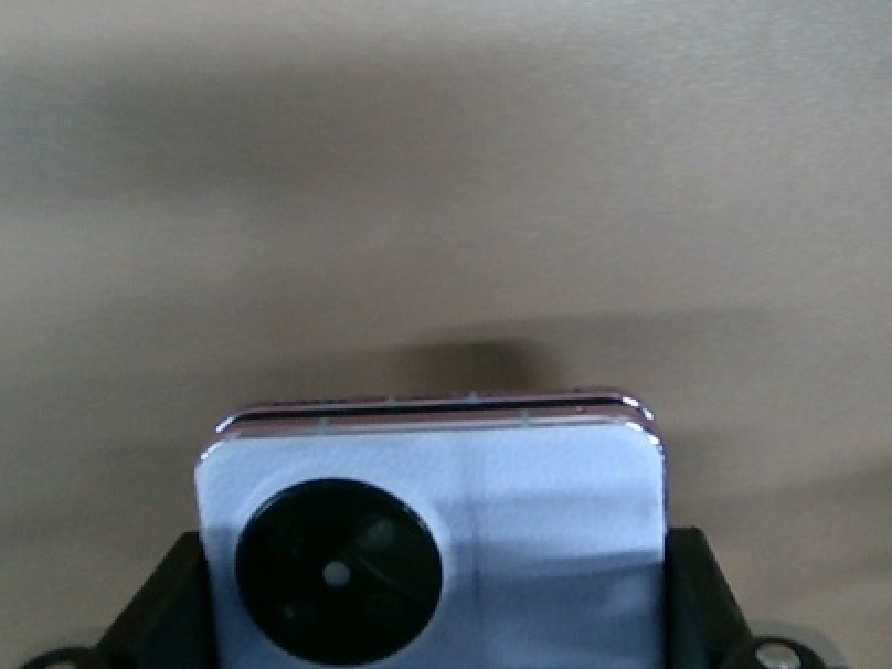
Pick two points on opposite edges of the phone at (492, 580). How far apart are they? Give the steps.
Actual size ≈ 6.9 cm
Edge pixels: (213, 580), (661, 580)
Size in pixels = 661 - 213 = 448 px
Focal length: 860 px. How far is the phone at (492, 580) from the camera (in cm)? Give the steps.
Depth = focal length · actual size / size in pixels = 860 · 6.9 / 448 = 13.2 cm
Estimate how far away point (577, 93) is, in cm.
16.7
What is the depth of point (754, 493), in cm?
18.6
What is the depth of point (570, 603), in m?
0.131
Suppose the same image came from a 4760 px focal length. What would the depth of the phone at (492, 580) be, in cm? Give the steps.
Depth = focal length · actual size / size in pixels = 4760 · 6.9 / 448 = 73.3 cm
